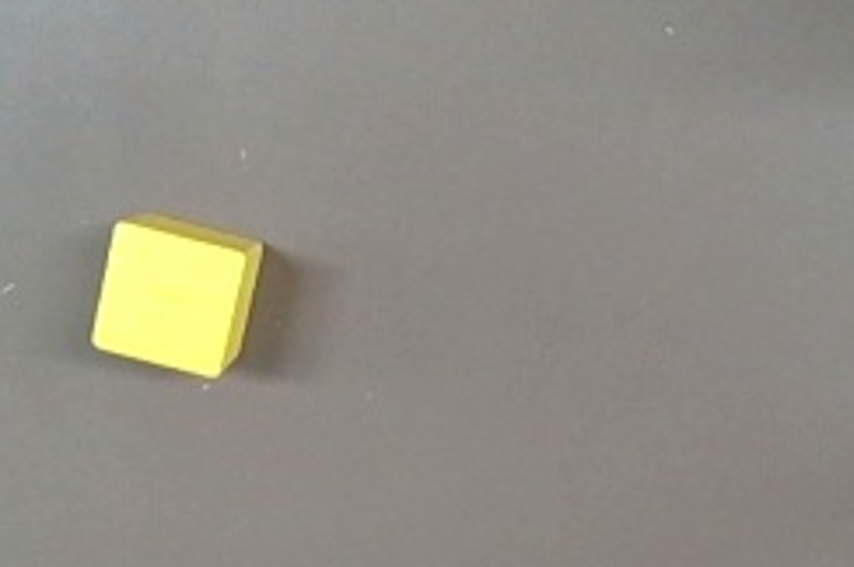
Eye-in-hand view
Q1. will need to grip the block, how wide is it
A1. 5.6 cm

Q2. Need depth of the block from the camera.
A2. 50.4 cm

